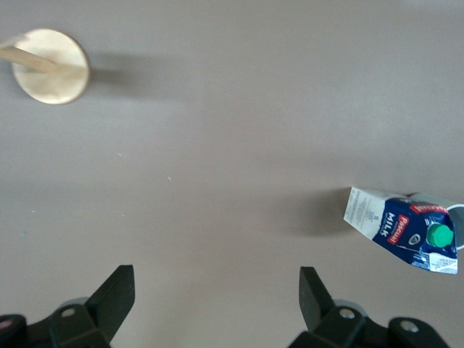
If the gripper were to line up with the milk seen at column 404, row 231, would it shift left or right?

Right.

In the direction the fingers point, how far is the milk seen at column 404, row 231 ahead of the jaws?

24.5 cm.

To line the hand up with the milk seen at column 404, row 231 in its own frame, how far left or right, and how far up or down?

26.0 cm right, 4.0 cm down.

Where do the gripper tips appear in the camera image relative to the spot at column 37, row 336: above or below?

Above.

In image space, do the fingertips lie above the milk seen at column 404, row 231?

No.

